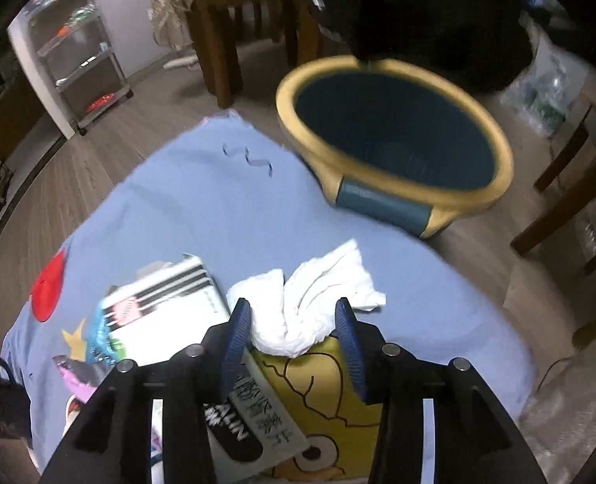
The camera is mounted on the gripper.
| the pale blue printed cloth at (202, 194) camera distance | 187mm |
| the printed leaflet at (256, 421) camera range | 96mm |
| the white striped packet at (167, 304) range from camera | 115mm |
